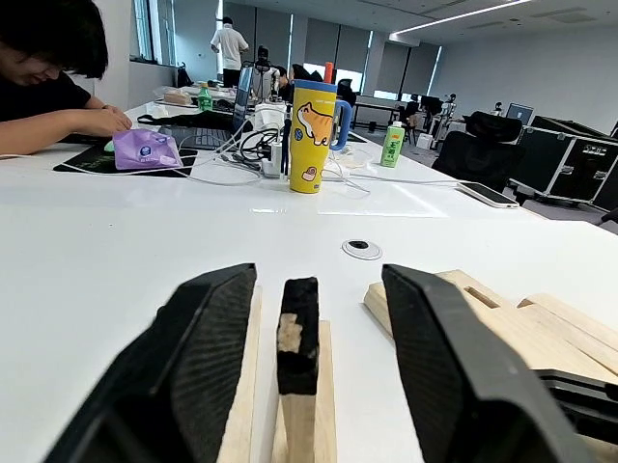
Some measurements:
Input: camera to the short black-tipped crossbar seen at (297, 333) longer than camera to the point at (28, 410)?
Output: no
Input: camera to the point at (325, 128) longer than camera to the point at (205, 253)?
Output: yes
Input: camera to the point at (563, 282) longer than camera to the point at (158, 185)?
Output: no
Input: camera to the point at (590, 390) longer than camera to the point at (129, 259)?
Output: no
